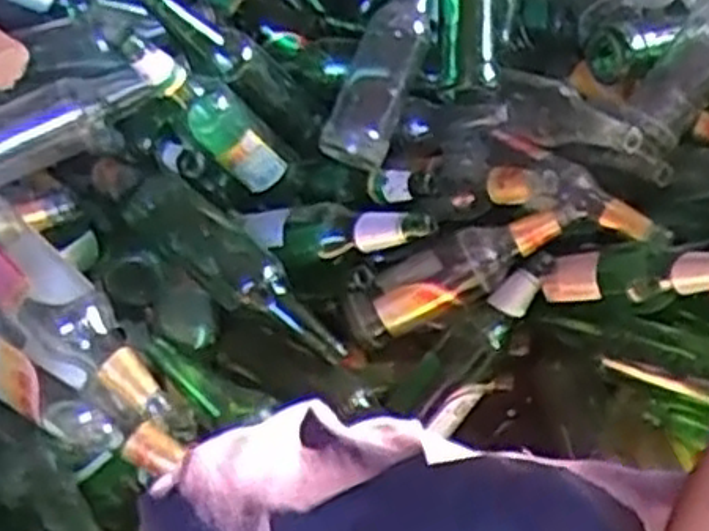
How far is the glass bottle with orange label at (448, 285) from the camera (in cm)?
95.3
